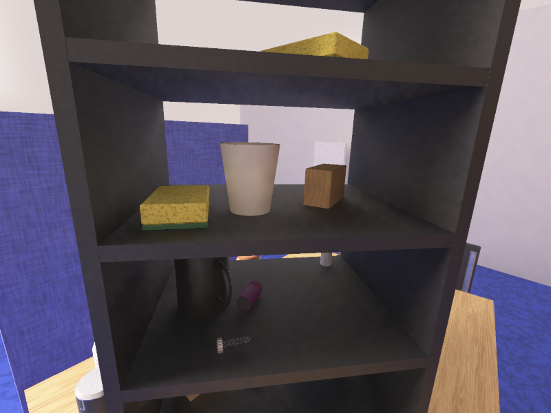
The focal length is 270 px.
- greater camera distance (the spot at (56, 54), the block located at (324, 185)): The block located at (324, 185).
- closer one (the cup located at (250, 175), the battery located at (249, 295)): The cup.
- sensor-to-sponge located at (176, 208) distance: 11in.
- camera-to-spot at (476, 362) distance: 23in.
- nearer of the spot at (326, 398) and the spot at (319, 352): The spot at (319, 352).
